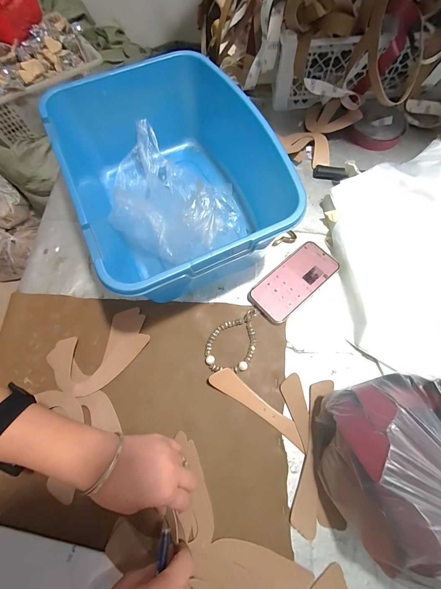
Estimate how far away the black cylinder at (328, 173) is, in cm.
50.4
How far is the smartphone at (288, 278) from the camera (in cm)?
42.9
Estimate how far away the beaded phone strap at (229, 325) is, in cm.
39.8
